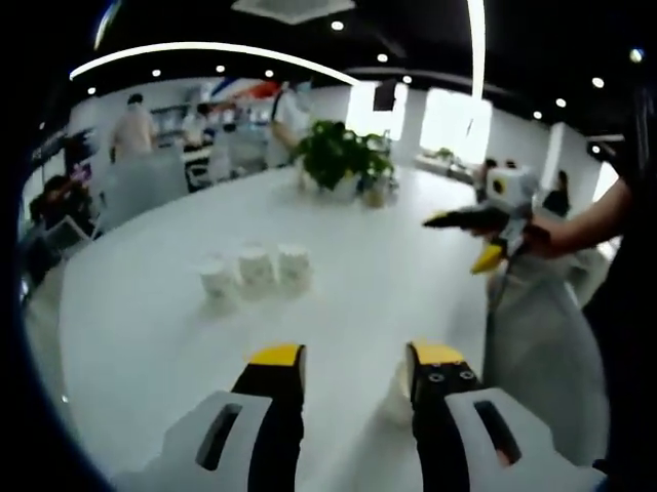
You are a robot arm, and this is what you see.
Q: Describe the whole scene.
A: A wide-angle view shows a white table in a bright office-like room, with three pale cups and a leafy green plant on it. Several people are in the background, and an arm at the right holds a device with yellow-tipped jaws. Two jaws with yellow tips reach in from the bottom of the view.
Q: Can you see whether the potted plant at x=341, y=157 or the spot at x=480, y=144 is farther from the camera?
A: The spot at x=480, y=144.
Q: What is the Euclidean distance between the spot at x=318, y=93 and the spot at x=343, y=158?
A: 5.85 m.
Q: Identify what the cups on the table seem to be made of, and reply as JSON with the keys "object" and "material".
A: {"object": "cups", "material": "paper"}
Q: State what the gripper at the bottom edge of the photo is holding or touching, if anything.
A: The gripper's jaws are open and it isn't holding anything between them.
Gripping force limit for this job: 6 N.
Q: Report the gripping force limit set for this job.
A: 6 N
